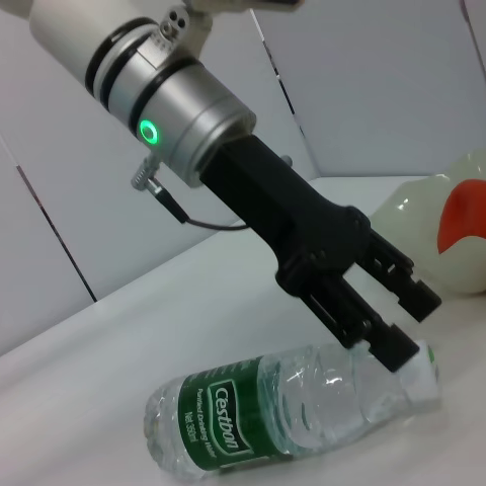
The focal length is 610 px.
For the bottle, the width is 6 centimeters.
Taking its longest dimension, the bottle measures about 17 centimeters.
